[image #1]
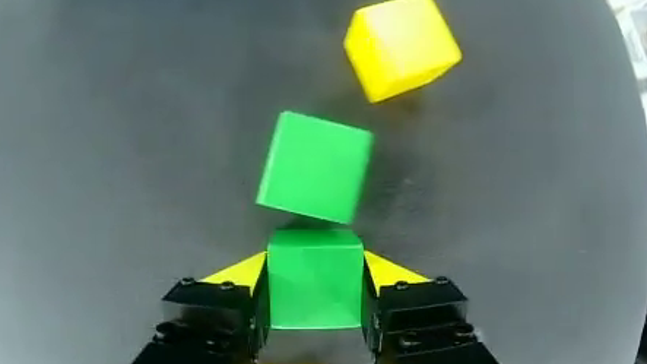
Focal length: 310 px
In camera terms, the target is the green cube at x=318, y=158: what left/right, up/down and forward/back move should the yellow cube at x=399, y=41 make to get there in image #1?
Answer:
0.026 metres to the left; 0.038 metres down; 0.007 metres back.
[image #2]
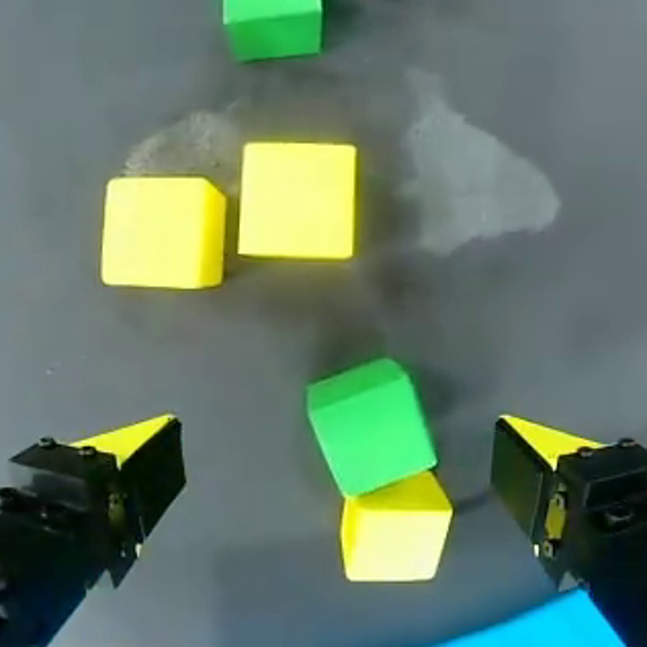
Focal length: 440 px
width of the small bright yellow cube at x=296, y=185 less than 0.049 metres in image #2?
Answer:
Yes.
